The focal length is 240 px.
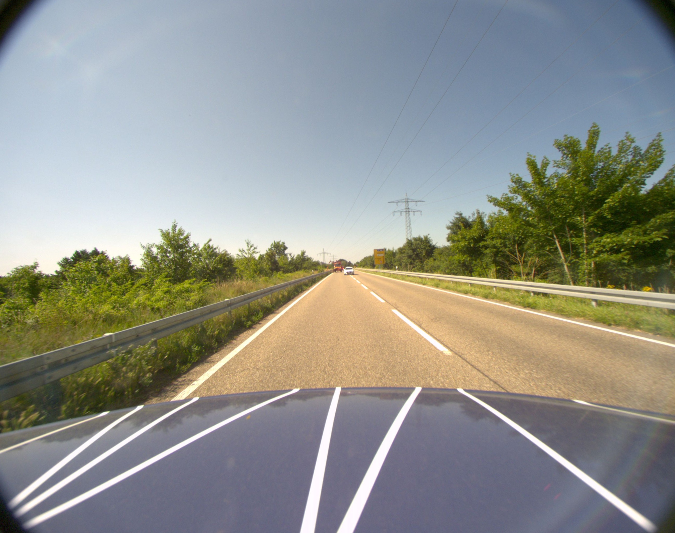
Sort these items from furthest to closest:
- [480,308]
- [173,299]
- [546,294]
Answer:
[173,299] → [480,308] → [546,294]

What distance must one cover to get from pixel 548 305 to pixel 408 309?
13.8ft

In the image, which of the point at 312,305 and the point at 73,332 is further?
the point at 312,305

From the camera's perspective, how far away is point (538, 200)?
12.8 m

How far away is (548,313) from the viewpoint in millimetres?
6909

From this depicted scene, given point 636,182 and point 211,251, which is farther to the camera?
point 211,251

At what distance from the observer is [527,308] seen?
24.6ft

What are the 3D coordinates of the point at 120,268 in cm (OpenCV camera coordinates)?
(-1083, 0, 1176)

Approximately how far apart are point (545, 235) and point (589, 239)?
6.08 ft

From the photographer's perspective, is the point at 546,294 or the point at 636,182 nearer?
the point at 546,294

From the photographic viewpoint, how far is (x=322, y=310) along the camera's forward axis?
9.04 metres

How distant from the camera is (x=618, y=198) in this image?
1041 cm

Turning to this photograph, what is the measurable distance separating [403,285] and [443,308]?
9.23 meters

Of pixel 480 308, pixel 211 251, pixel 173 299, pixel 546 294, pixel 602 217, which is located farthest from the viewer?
pixel 211 251

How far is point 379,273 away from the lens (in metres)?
36.6

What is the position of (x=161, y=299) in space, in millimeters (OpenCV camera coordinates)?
(-6963, 1212, 9319)

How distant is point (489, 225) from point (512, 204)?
32.8 ft

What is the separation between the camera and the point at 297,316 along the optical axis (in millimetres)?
8070

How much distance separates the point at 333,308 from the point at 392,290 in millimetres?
6738

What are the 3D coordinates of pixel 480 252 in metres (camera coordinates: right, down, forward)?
(13.11, -1.55, 22.00)

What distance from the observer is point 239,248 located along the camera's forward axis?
26385mm

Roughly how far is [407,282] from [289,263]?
29524 millimetres

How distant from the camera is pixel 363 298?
1217 centimetres
